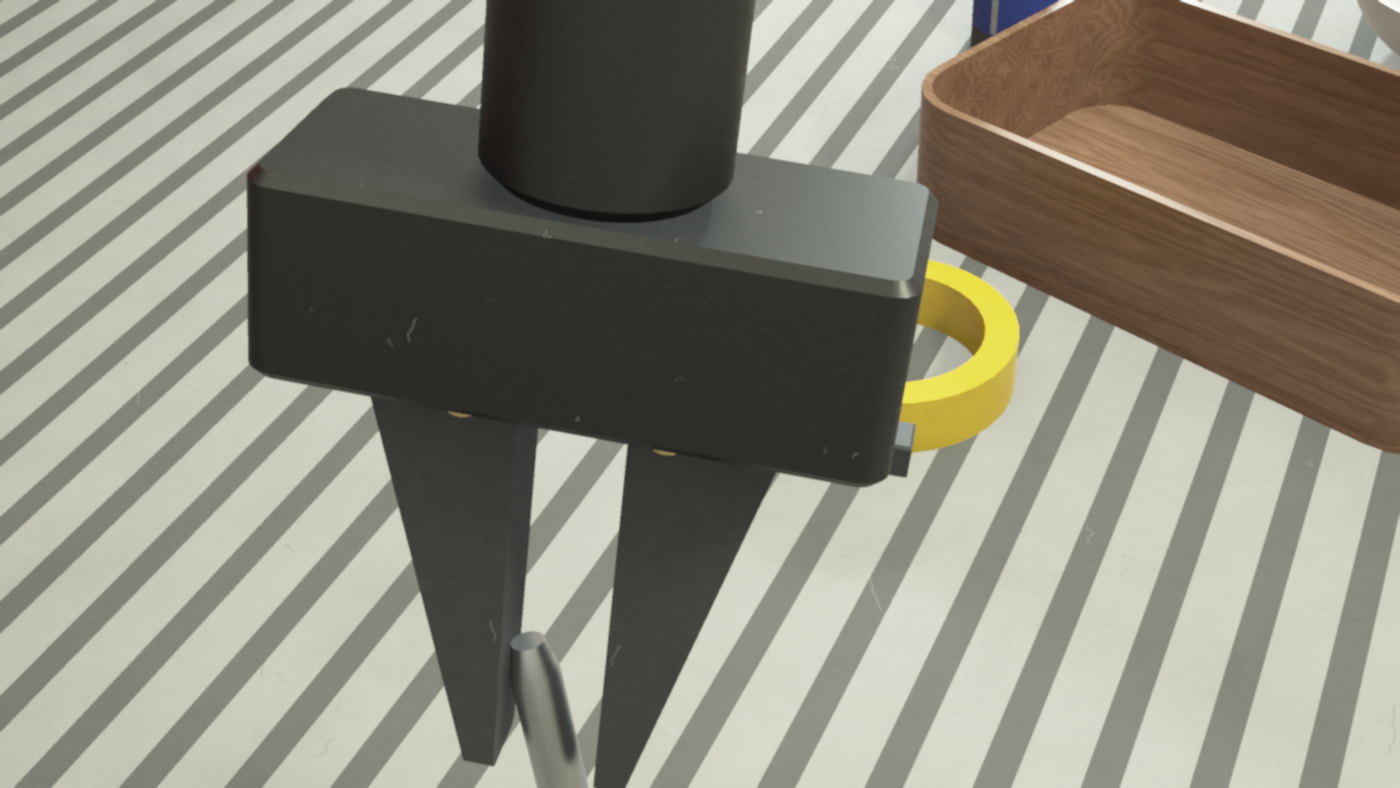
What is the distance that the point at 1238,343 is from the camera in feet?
2.453

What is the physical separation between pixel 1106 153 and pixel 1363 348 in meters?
0.222

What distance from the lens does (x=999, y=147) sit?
0.793m

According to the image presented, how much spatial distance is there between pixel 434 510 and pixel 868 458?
80 millimetres

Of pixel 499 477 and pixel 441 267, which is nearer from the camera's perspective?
pixel 441 267

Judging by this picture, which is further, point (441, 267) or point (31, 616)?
point (31, 616)

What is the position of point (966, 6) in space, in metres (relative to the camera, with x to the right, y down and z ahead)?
(0.144, -0.209, 1.034)

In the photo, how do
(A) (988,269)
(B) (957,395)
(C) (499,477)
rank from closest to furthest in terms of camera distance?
(C) (499,477) < (B) (957,395) < (A) (988,269)

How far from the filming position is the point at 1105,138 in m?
0.910

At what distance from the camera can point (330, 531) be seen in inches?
27.51

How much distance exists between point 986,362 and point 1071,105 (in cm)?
24.4

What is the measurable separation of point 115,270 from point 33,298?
37 millimetres

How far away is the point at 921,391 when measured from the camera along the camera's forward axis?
2.357 feet

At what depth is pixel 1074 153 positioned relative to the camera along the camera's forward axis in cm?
89.9

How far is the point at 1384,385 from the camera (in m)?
0.707

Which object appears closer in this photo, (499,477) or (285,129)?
(499,477)

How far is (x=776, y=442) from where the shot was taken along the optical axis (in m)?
0.298

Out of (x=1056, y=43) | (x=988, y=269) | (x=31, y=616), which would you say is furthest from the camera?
(x=1056, y=43)

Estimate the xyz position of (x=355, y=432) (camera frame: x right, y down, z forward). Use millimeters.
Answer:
(-134, 15, 746)

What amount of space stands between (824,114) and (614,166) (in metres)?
0.670

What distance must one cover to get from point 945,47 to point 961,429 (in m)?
0.331

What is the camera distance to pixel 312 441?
74.2 centimetres

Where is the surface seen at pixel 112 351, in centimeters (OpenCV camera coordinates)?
(-24.3, -1.8, 79.3)
